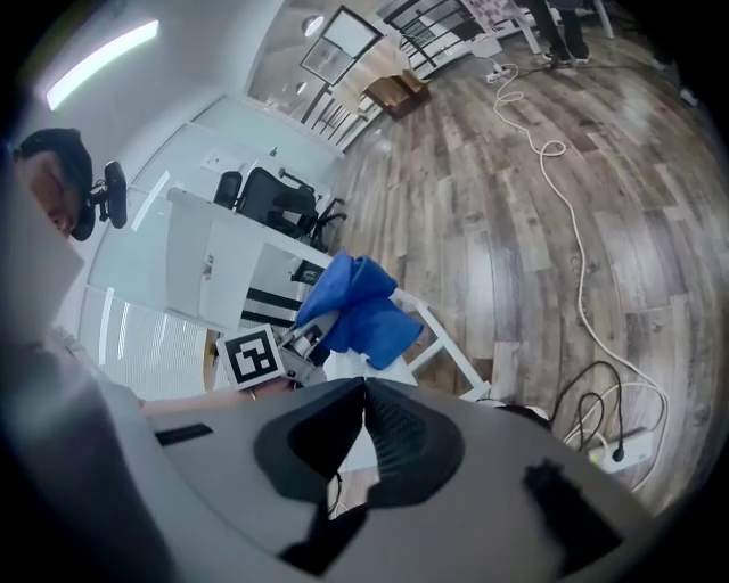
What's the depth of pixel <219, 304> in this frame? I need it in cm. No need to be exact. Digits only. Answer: 37
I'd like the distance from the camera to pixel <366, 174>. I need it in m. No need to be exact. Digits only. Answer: 1.56
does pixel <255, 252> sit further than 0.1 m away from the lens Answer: Yep.
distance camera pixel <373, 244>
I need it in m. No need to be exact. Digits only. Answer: 1.13
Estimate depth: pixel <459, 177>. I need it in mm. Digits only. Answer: 706
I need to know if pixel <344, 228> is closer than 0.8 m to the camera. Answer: Nope.
